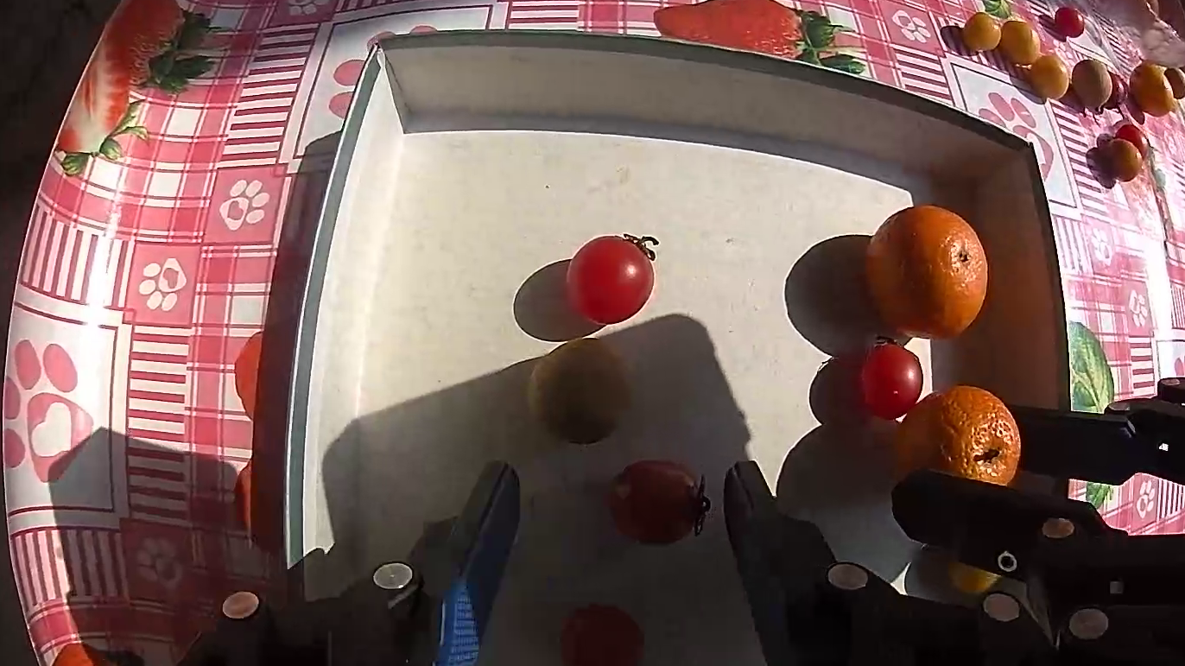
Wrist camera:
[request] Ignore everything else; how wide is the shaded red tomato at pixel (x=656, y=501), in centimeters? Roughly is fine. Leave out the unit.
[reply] 2
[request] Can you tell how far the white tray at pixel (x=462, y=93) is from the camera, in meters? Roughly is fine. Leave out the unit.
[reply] 0.14
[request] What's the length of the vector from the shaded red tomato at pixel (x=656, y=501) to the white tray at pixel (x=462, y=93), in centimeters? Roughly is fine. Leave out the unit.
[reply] 13
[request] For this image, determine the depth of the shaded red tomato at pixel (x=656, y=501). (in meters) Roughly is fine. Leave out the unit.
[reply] 0.12
